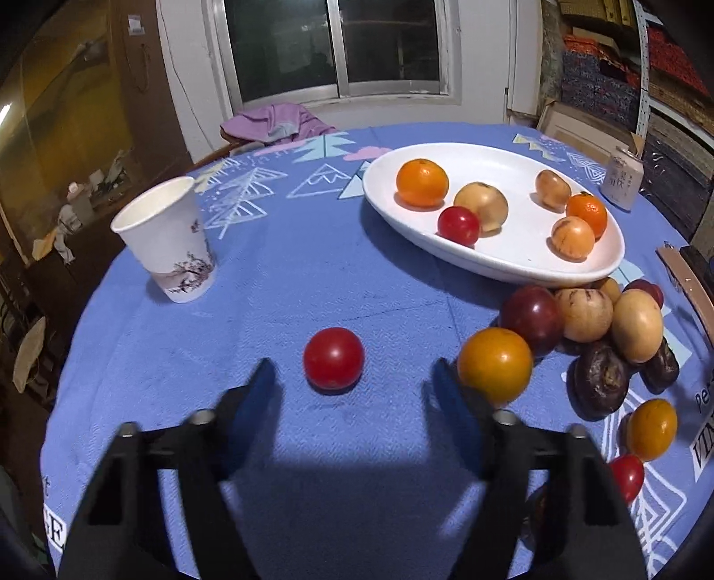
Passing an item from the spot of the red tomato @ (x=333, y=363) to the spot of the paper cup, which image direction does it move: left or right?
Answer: left
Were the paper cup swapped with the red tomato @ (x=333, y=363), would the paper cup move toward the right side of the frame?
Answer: yes
